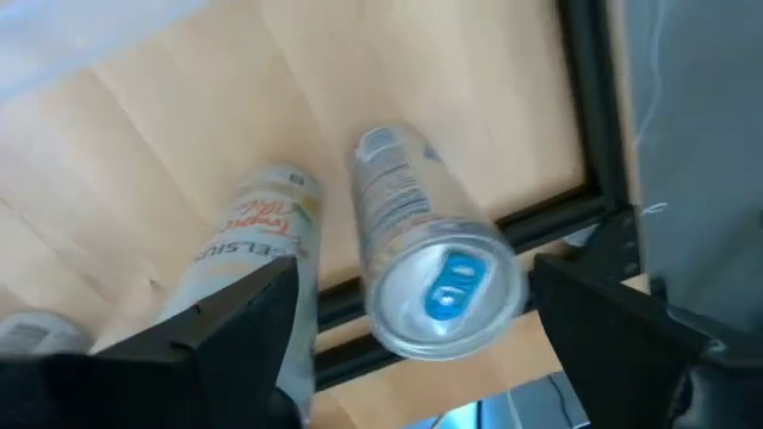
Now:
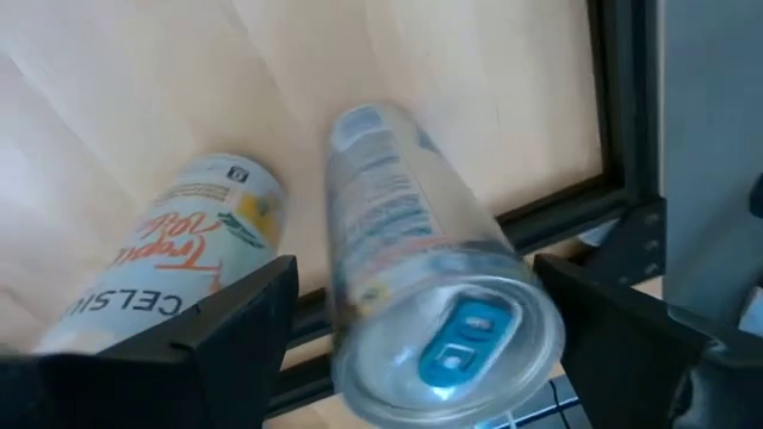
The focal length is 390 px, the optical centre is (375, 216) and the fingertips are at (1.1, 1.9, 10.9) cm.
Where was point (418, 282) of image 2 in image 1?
[422, 239]
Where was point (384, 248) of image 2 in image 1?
[397, 222]
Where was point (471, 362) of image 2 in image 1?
[462, 301]
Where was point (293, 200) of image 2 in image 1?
[329, 202]
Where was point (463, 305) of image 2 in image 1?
[452, 258]
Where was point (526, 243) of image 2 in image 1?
[520, 242]
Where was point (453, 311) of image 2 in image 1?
[445, 263]
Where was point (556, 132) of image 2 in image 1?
[541, 147]
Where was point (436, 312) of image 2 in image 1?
[434, 265]
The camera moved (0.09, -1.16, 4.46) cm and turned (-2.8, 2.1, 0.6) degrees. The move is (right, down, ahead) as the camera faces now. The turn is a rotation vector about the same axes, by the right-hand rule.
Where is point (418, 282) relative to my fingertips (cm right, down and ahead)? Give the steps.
Same point in image 1: (422, 239)
Lens distortion: small
With the camera's turn undone = (422, 239) rotated by (2.8, -2.1, -0.6) degrees = (408, 219)
Parallax in y = 219 - 282 = -63 px
Pixels from centre = 219 - 216 = 3 px
Depth = (focal length * move down - pixels from centre * move ahead) / parallax = (390 * (-1.16) - 3 * 4.46) / (-63) = (-452.4 - 13.38) / (-63) = -465.78 / (-63) = 7.4 cm
Right of the camera = (x - centre x) * depth / focal length = (418 - 375) * 7.4 / 390 = 0.8 cm
Down from the camera = (y - centre y) * depth / focal length = (282 - 216) * 7.4 / 390 = 1.3 cm
From the fingertips = (right, down, depth) - fingertips = (0.8, 1.3, 7.4) - (1.1, 1.9, 10.9) = (-0.3, -0.6, -3.5) cm
Would closing now pinch that exact spot? maybe
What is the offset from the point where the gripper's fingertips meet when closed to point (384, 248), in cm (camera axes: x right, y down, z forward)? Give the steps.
Same point in image 1: (397, 222)
Lens distortion: small
With the camera's turn undone = (397, 222) rotated by (2.8, -2.1, -0.6) degrees = (383, 203)
Parallax in y = 203 - 248 = -45 px
Pixels from centre = 203 - 216 = -13 px
Depth = (focal length * move down - pixels from centre * move ahead) / parallax = (390 * (-1.16) - (-13) * 4.46) / (-45) = (-452.4 - (-57.98)) / (-45) = -394.42 / (-45) = 8.8 cm
Right of the camera = (x - centre x) * depth / focal length = (384 - 375) * 8.8 / 390 = 0.2 cm
Down from the camera = (y - centre y) * depth / focal length = (248 - 216) * 8.8 / 390 = 0.7 cm
From the fingertips = (right, down, depth) - fingertips = (0.2, 0.7, 8.8) - (1.1, 1.9, 10.9) = (-0.9, -1.2, -2.1) cm
Would closing now pinch that exact spot? no
